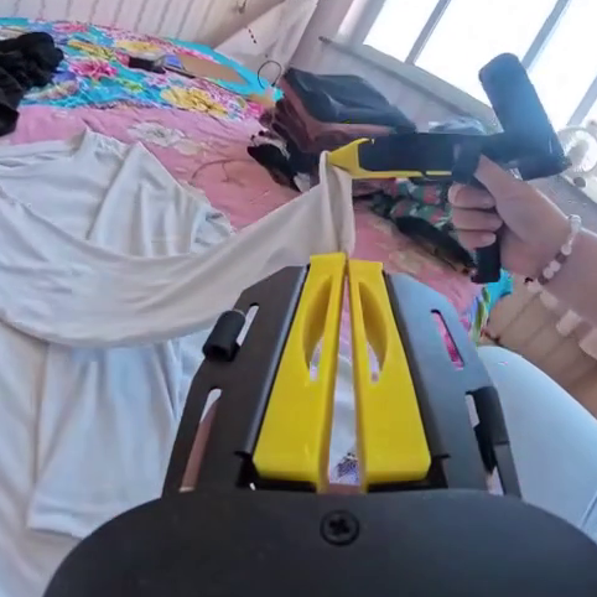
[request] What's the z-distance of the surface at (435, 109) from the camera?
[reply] 1.58 m
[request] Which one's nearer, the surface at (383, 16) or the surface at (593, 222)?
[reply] the surface at (593, 222)
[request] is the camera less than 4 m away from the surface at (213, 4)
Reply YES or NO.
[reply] YES
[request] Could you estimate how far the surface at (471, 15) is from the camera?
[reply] 1.40 m
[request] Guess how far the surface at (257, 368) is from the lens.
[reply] 0.08 m
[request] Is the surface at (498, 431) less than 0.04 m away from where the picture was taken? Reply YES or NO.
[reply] NO
